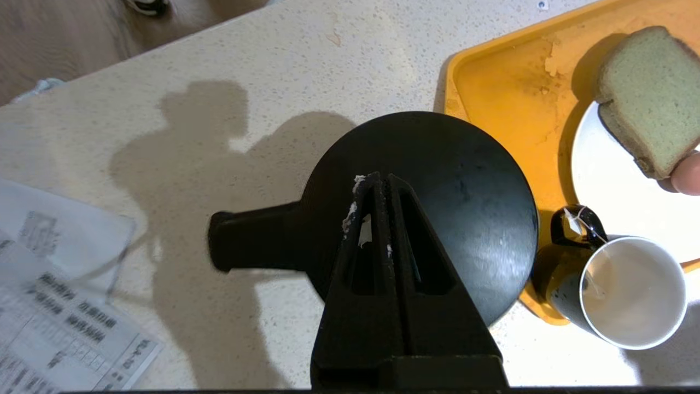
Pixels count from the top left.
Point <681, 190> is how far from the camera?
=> about 14.3 in
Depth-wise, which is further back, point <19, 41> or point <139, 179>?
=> point <19, 41>
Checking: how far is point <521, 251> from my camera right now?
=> about 6.7 in
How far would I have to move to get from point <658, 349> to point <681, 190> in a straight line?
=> about 7.0 in
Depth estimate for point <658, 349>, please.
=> about 15.2 in
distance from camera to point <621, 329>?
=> about 11.7 in
